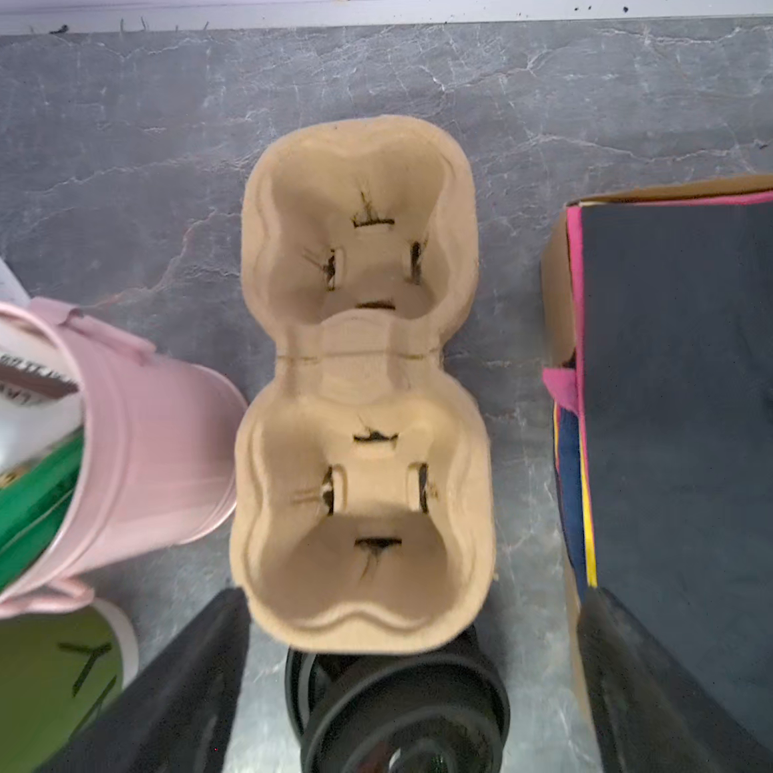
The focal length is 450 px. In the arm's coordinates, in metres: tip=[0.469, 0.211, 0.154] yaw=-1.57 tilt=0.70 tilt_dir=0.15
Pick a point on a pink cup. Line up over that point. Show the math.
Pink cup: pixel (161, 407)
Where the gripper would land: (439, 546)
Offset right in the picture ≈ -0.109 m
Offset up in the picture ≈ 0.051 m
Picture right, in the arm's axes = (cos(yaw), sin(yaw)) = (cos(-1.57), sin(-1.57)) = (0.001, -1.000)
Picture up, in the arm's axes = (-sin(yaw), cos(yaw)) = (1.000, 0.001)
Move = offset right · picture right + offset up · picture up = -0.109 · (0.001, -1.000) + 0.051 · (1.000, 0.001) = (0.051, 0.109) m
New position = tip + move = (0.469, 0.211) + (0.051, 0.109) = (0.520, 0.320) m
Length of the move = √(0.051² + 0.109²) = 0.120 m
Lined up already (within 0.02 m)? 0.120 ≥ 0.02, so no
